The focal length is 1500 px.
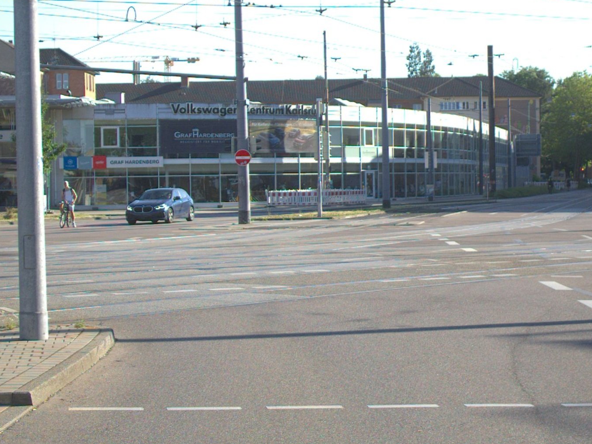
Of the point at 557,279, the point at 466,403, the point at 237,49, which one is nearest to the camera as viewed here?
the point at 466,403

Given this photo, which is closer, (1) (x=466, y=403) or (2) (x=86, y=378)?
(1) (x=466, y=403)

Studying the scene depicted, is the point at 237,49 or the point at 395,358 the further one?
the point at 237,49

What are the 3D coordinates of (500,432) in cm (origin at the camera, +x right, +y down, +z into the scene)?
(130, 133, 957)

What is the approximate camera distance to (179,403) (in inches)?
423

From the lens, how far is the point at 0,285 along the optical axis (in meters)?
23.4

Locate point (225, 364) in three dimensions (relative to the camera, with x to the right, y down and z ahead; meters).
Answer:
(-0.62, 1.24, 13.11)

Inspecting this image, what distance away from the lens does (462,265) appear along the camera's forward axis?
89.2 ft

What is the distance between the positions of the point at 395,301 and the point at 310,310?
172 cm

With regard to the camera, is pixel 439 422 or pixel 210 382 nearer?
pixel 439 422

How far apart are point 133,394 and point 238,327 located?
531cm

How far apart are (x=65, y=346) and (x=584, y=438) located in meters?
5.54

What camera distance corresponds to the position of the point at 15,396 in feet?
33.6

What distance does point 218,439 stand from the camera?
9.33 metres

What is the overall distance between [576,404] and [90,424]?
353 cm

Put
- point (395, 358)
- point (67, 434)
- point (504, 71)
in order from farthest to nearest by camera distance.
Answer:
point (504, 71)
point (395, 358)
point (67, 434)

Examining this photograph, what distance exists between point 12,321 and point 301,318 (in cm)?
328

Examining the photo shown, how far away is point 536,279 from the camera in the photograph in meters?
23.1

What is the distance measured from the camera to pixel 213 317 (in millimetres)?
17368

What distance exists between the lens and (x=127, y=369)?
1263 cm

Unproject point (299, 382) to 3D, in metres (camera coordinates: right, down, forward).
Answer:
(0.03, 1.27, 12.02)

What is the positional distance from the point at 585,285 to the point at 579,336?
656cm

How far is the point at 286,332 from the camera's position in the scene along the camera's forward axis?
15.9 meters
